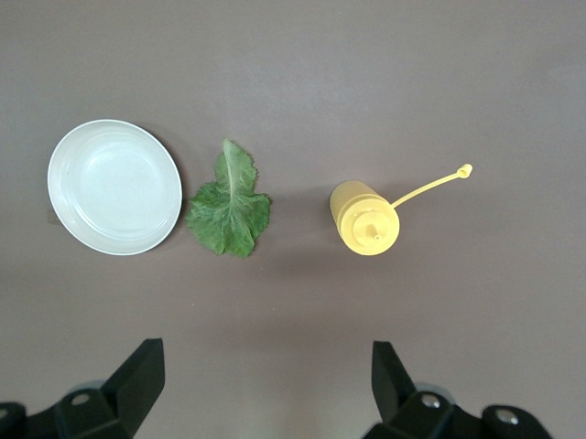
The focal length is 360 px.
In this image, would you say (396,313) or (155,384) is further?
(396,313)

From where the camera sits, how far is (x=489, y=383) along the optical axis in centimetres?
58.5

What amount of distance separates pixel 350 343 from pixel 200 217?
1.030 ft

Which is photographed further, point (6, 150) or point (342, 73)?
point (6, 150)

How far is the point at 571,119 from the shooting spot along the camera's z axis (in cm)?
49.0

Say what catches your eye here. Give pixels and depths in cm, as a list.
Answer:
- green lettuce leaf (228, 205): 51.6 cm
- beige plate (114, 187): 52.9 cm
- yellow squeeze bottle (364, 218): 35.9 cm

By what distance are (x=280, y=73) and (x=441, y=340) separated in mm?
482

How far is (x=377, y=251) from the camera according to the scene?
37.0cm

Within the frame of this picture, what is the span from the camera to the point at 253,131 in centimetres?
51.0

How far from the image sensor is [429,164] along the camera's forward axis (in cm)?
51.1

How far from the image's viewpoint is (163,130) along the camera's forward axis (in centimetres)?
51.4

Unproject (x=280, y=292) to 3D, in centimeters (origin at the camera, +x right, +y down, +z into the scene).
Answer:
(-2.3, 11.3, 56.3)

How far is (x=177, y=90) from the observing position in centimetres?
50.1

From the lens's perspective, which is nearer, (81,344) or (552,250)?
(552,250)

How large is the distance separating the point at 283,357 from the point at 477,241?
0.358 m

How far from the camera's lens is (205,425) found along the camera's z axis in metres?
0.622

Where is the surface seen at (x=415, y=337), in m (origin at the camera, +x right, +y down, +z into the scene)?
(0.194, 0.190, 0.572)

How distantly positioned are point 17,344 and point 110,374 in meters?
0.164
